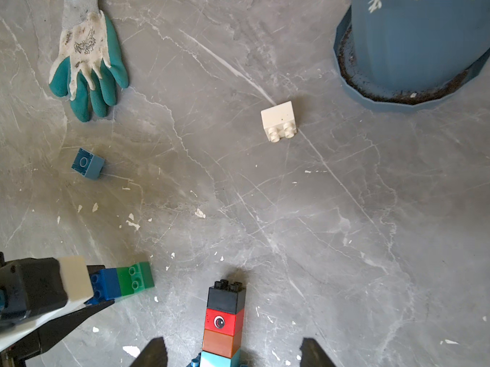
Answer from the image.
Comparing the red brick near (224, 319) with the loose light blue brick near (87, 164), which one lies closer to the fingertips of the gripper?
The red brick

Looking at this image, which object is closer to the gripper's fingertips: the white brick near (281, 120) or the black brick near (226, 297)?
The black brick

